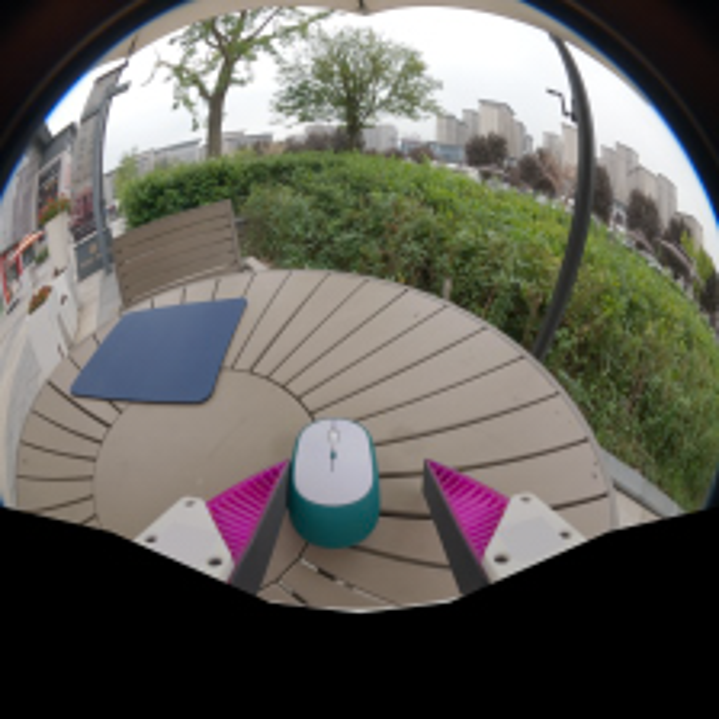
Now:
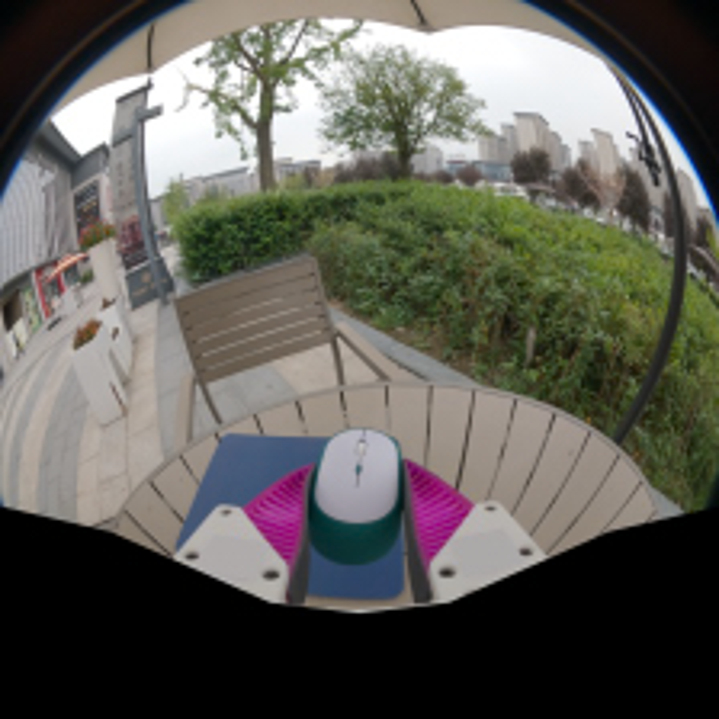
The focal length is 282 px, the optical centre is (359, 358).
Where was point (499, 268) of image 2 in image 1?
[418, 224]
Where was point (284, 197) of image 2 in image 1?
[226, 164]
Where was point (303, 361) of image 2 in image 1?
hidden
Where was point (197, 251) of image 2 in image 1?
[139, 216]
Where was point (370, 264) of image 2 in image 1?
[297, 223]
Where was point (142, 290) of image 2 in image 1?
[89, 261]
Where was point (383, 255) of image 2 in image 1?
[311, 215]
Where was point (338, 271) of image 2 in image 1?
[269, 232]
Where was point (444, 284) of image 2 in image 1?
[365, 239]
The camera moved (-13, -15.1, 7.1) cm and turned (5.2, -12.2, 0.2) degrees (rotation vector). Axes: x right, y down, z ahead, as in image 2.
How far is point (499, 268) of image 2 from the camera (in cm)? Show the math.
Same point in image 1: (418, 224)
Lens distortion: too large to triangulate
Depth ≈ 144.7 cm
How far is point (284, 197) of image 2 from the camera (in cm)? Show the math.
Same point in image 1: (226, 164)
Lens distortion: too large to triangulate
Depth ≈ 275.4 cm
